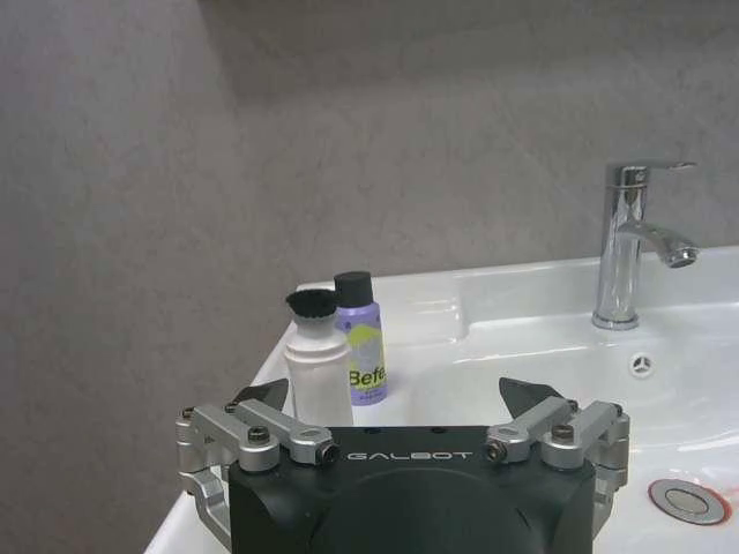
Question: Give the depth of the purple bottle @ (360, 339) relative to the camera.
a. 41.1 centimetres
b. 28.8 centimetres
c. 14.1 centimetres
d. 20.2 centimetres
Answer: a. 41.1 centimetres

Question: what is distance between the black cap @ (312, 304) and the spot at pixel (51, 141)
a. 77.8 centimetres
b. 39.3 centimetres
c. 55.3 centimetres
Answer: c. 55.3 centimetres

Question: Pick the nearer of the black cap @ (312, 304) and the spot at pixel (238, 87).
a. the black cap @ (312, 304)
b. the spot at pixel (238, 87)
Answer: a. the black cap @ (312, 304)

Question: Distance of the purple bottle @ (360, 339) relative to the spot at pixel (172, 470)?
a. 51.5 centimetres
b. 108.6 centimetres
Answer: a. 51.5 centimetres

Question: How far away does the spot at pixel (66, 471) sit from the point where this was shot?
a. 120.2 centimetres
b. 73.9 centimetres
c. 195.6 centimetres
d. 318.4 centimetres
Answer: b. 73.9 centimetres

Question: The spot at pixel (551, 241) is how far from the camera?
a. 19.7 centimetres
b. 11.3 centimetres
c. 34.5 centimetres
d. 60.1 centimetres
Answer: d. 60.1 centimetres

Question: The spot at pixel (137, 208) — depth?
a. 61.7 centimetres
b. 234.9 centimetres
c. 120.4 centimetres
Answer: a. 61.7 centimetres

Question: Now determine: the spot at pixel (172, 470) or the spot at pixel (636, 349), which is farther from the camera?
a. the spot at pixel (172, 470)
b. the spot at pixel (636, 349)
Answer: a. the spot at pixel (172, 470)

